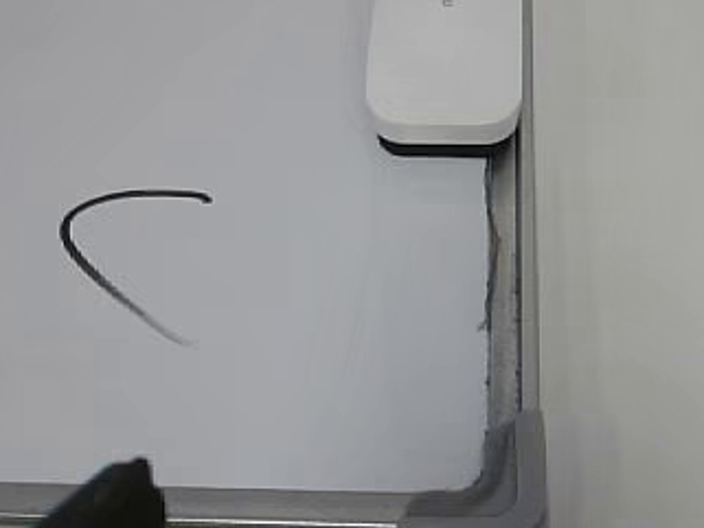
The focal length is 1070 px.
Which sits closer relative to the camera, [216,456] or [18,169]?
[216,456]

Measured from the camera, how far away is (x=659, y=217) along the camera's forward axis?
409mm

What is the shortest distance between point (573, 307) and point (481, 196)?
0.058 m

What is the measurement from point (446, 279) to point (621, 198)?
8.2 cm

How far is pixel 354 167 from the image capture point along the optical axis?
42.7 centimetres

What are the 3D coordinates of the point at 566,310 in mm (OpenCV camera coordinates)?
(78, 17, 387)

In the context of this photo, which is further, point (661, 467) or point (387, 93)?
point (387, 93)

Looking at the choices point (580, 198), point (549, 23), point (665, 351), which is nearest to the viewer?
point (665, 351)

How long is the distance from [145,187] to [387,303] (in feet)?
0.362

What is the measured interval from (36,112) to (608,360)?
254mm

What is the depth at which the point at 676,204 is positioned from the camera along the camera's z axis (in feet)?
1.351

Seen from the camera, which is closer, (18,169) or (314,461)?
(314,461)

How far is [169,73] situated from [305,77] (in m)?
0.058

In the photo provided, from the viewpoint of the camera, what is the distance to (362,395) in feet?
1.195

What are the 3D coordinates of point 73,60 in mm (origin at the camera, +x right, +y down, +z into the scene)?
(-118, -87, 477)

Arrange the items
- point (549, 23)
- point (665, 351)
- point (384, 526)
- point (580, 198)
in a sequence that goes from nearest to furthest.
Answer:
point (384, 526) < point (665, 351) < point (580, 198) < point (549, 23)

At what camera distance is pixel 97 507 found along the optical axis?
0.105 m

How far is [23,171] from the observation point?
0.439m

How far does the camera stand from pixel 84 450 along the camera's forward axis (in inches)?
14.21

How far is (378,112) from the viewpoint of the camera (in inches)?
16.43

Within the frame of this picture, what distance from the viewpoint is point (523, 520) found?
323mm

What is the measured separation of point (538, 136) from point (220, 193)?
0.429 ft

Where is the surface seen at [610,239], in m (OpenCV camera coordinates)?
(0.099, -0.009, 0.404)
